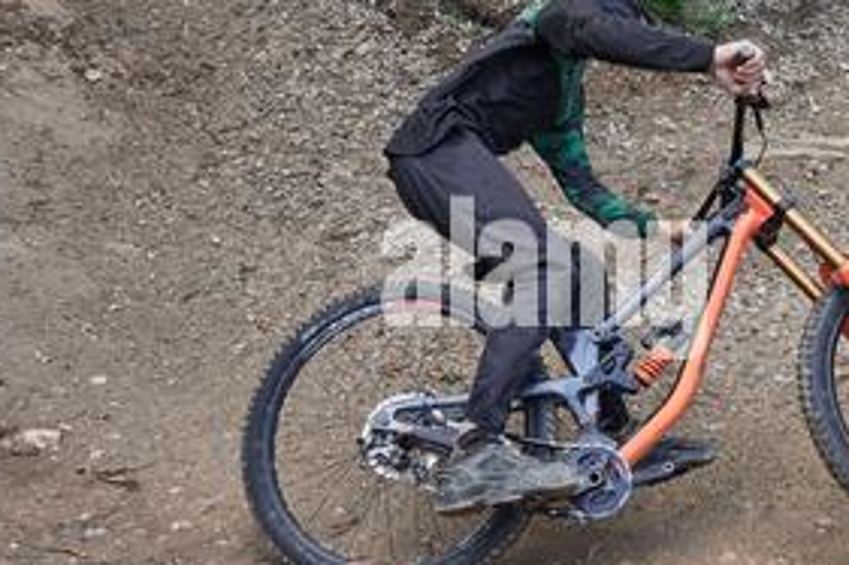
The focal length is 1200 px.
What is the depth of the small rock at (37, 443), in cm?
541.4
